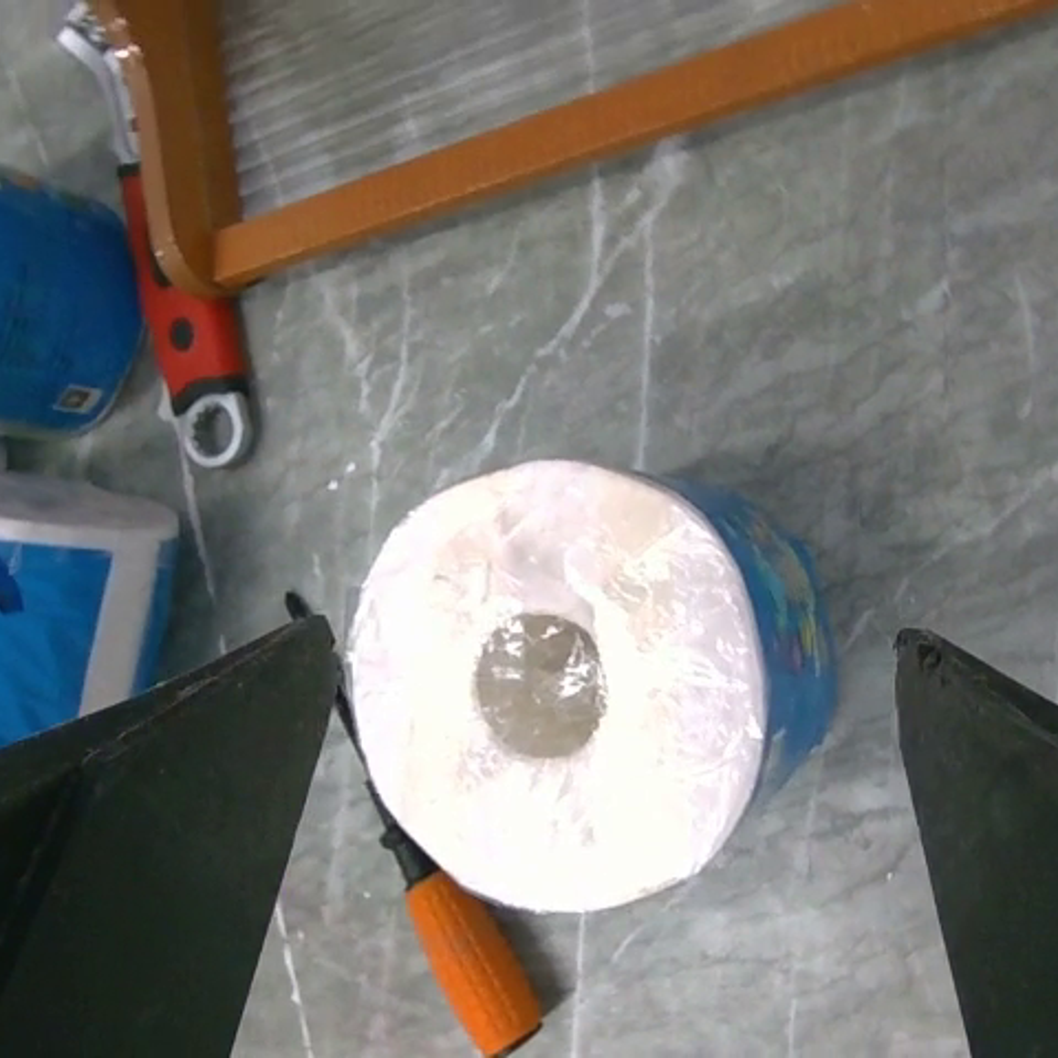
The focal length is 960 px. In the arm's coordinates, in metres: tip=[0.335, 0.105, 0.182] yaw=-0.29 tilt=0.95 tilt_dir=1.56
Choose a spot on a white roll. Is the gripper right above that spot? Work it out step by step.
White roll: pixel (569, 732)
Where the gripper would land: (731, 617)
Gap right in the picture ≈ -0.040 m
Gap up in the picture ≈ -0.028 m
Picture right, in the arm's axes = (cos(yaw), sin(yaw)) = (cos(-0.29), sin(-0.29)) = (0.958, -0.286)
Picture up, in the arm's axes = (-sin(yaw), cos(yaw)) = (0.286, 0.958)
Move = gap right × picture right + gap up × picture up = -0.040 × (0.958, -0.286) + (-0.028) × (0.286, 0.958) = (-0.046, -0.015) m
Goal = tip + move = (0.335, 0.105) + (-0.046, -0.015) = (0.289, 0.090) m
Length of the move = √((-0.046)² + (-0.015)²) = 0.048 m
Lined up (within 0.02 m)? 0.048 ≥ 0.02, so no
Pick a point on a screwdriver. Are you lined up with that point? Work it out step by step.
Screwdriver: pixel (479, 975)
Where the gripper would land: (731, 617)
Gap right in the picture ≈ -0.112 m
Gap up in the picture ≈ -0.128 m
Picture right, in the arm's axes = (cos(yaw), sin(yaw)) = (cos(-0.29), sin(-0.29)) = (0.958, -0.286)
Picture up, in the arm's axes = (-sin(yaw), cos(yaw)) = (0.286, 0.958)
Move = gap right × picture right + gap up × picture up = -0.112 × (0.958, -0.286) + (-0.128) × (0.286, 0.958) = (-0.144, -0.091) m
Goal = tip + move = (0.335, 0.105) + (-0.144, -0.091) = (0.191, 0.014) m
Length of the move = √((-0.144)² + (-0.091)²) = 0.170 m
Lined up (within 0.02 m)? 0.170 ≥ 0.02, so no
